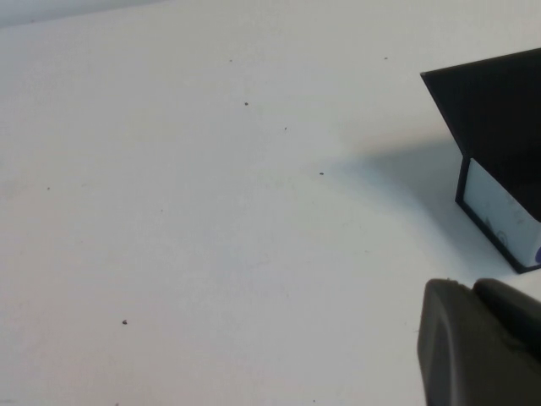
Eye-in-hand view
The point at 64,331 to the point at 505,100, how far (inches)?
11.0in.
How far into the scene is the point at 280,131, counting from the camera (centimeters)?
38.9cm.
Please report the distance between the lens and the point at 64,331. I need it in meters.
0.266m.
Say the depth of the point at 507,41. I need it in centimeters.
46.4cm.
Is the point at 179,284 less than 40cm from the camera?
Yes.
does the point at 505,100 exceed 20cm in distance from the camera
Yes.
